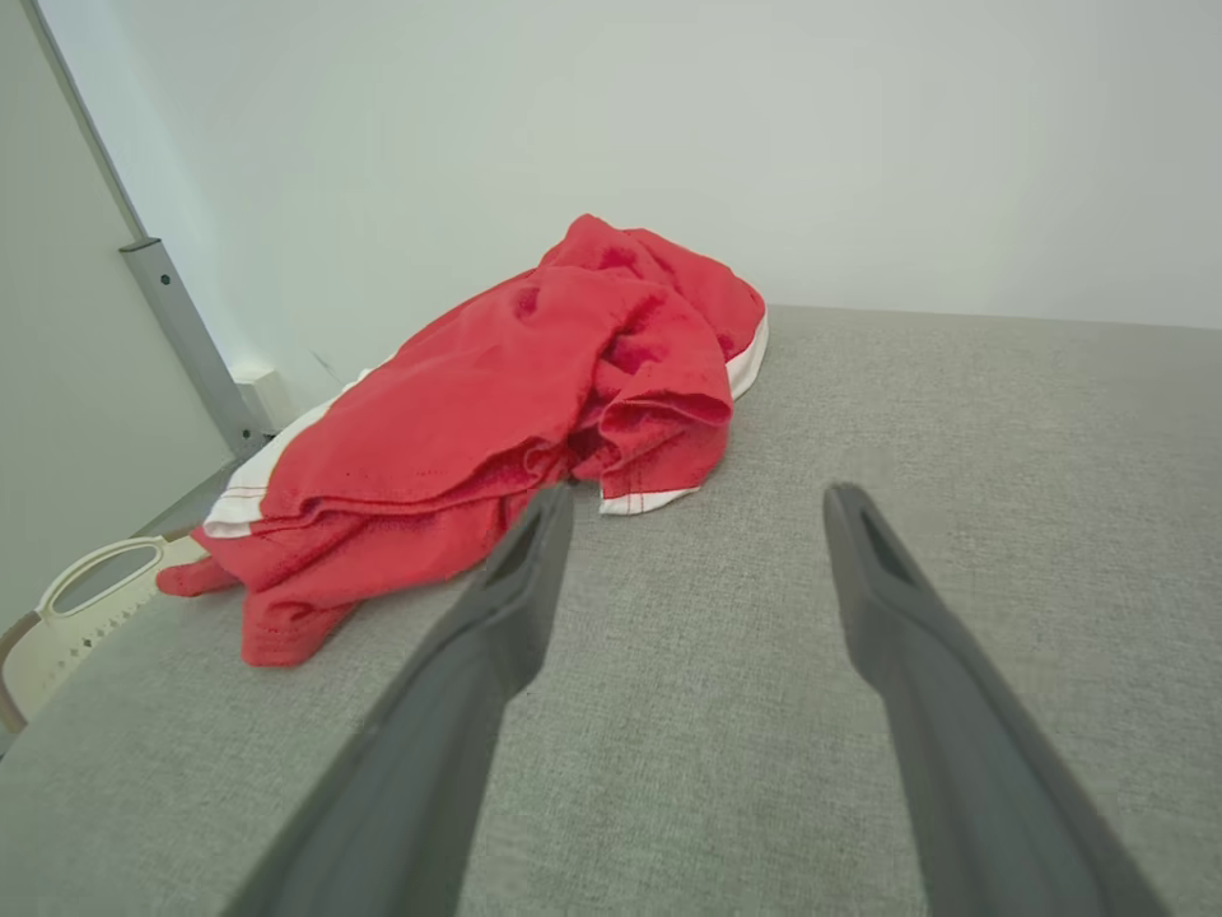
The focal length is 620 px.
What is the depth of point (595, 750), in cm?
19.5
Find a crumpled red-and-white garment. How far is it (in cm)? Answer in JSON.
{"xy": [486, 422], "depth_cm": 27.1}
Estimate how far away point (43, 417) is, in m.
0.647
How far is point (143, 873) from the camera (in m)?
0.181
